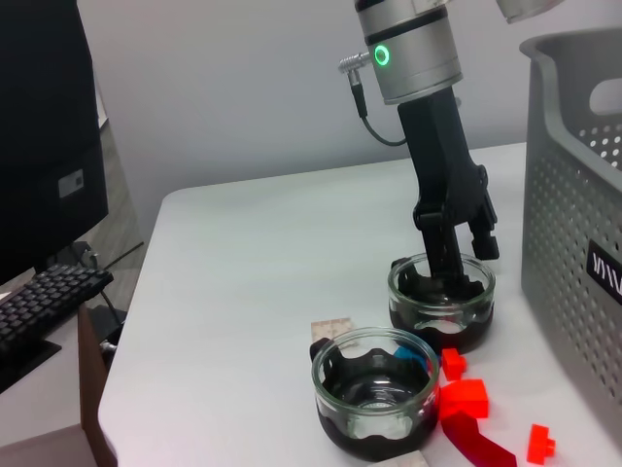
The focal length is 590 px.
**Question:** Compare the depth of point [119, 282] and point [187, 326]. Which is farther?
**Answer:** Point [119, 282]

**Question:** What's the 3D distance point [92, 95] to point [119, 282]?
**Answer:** 111.9 centimeters

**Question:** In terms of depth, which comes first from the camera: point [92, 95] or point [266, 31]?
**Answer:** Point [266, 31]

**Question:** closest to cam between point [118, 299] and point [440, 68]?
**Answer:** Point [440, 68]

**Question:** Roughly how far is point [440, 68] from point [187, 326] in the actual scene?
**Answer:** 28.4 centimeters

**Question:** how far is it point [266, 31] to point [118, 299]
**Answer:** 130.1 centimeters

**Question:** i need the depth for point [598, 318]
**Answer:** 33.7 centimeters

